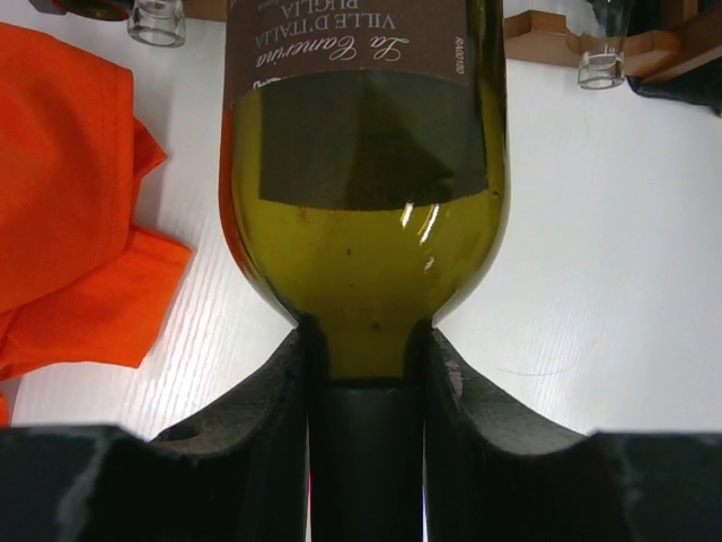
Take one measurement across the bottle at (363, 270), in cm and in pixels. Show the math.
Actual span ≈ 5.9 cm
Endpoints: (241, 270), (485, 270)
Span in pixels = 485 − 241 = 244 px
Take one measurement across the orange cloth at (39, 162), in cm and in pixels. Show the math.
Actual span ≈ 16.7 cm
Endpoints: (39, 33), (39, 366)
Span in pixels = 366 − 33 = 333 px
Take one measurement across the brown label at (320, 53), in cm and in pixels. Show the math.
Actual span ≈ 5.5 cm
Endpoints: (227, 53), (468, 53)
Span in pixels = 468 − 227 = 241 px
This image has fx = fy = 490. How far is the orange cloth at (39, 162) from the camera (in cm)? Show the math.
Depth = focal length × actual span / span in pixels = 490 × 16.7 / 333 = 24.6 cm
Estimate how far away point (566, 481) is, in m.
0.037
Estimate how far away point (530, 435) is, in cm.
6.9
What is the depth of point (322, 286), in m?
0.109
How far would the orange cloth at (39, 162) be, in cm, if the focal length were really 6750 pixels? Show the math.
Depth = focal length × actual span / span in pixels = 6750 × 16.7 / 333 = 338.5 cm
